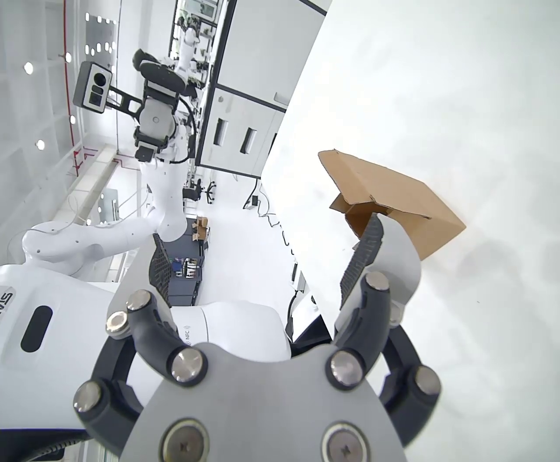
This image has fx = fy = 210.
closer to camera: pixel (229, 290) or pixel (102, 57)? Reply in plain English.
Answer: The nearer to the camera, of pixel (229, 290) and pixel (102, 57), is pixel (229, 290).
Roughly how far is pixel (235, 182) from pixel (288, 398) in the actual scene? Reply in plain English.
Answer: Straight-line distance, pixel (235, 182) to pixel (288, 398): 11.8 feet.
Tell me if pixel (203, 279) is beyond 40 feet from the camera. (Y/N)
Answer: N
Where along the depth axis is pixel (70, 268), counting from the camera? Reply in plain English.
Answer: From the viewpoint of this photo, pixel (70, 268) is 1.4 feet away.
